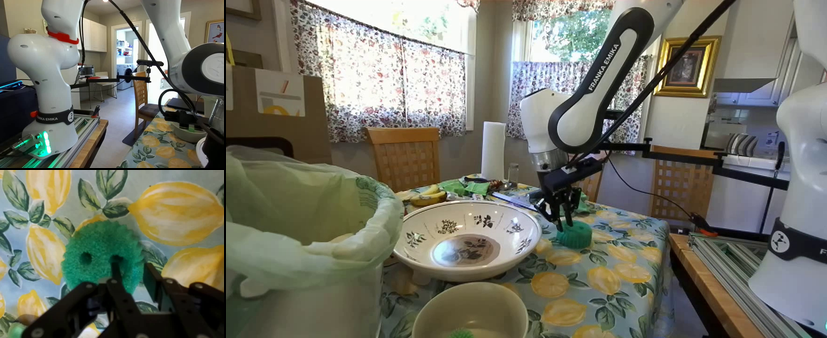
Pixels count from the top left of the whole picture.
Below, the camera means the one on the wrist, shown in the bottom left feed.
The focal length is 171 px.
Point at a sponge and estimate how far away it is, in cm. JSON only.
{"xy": [96, 247], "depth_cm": 18.5}
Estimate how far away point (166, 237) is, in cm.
19.5
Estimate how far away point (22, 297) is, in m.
0.291
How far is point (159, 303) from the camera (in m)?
0.134
